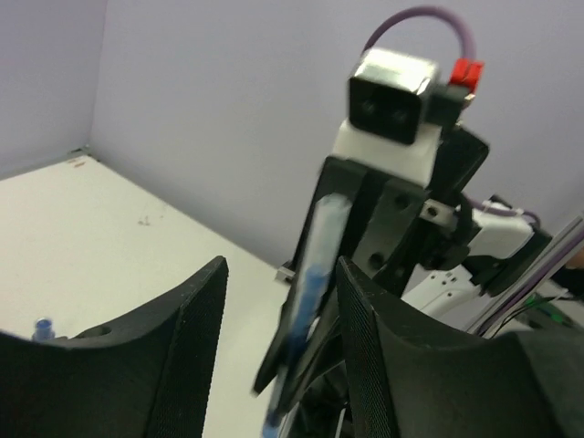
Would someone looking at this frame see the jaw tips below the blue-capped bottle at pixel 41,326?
No
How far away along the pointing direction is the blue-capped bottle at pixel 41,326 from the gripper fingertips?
Roughly 3.7 in
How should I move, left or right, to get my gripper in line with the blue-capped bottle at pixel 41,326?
Left
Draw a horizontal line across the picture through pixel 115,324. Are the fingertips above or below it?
Above
